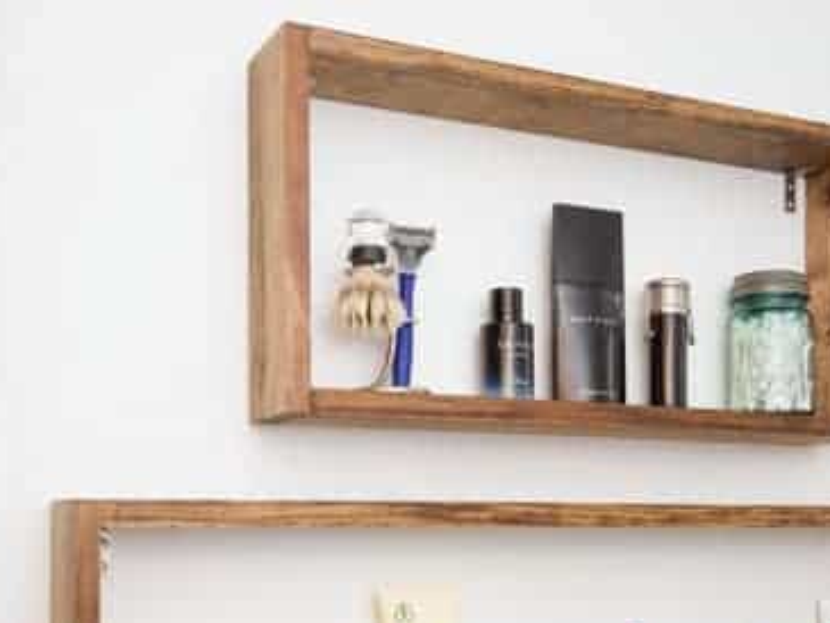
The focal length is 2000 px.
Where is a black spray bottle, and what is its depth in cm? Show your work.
Pixel: (587, 305)
Opposite edges: (583, 208), (592, 401)
Span in pixels = √((592 - 583)² + (401 - 208)²) = 193 px
Physical span ≈ 16.4 cm
Distance = focal length · physical span / span in pixels = 2000 · 16.4 / 193 = 169.9 cm
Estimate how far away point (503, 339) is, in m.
1.65
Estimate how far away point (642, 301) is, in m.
1.77
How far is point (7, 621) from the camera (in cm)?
151.2
